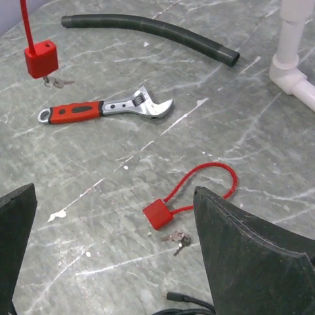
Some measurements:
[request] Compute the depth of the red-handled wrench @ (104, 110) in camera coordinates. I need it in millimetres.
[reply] 494 millimetres
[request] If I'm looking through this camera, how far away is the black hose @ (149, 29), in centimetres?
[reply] 55.7 centimetres
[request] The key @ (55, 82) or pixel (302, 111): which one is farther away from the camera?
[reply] The key @ (55, 82)
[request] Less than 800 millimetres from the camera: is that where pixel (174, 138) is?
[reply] Yes
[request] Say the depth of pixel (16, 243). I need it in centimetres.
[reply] 11.6 centimetres
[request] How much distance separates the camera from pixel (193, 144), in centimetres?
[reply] 44.9 centimetres
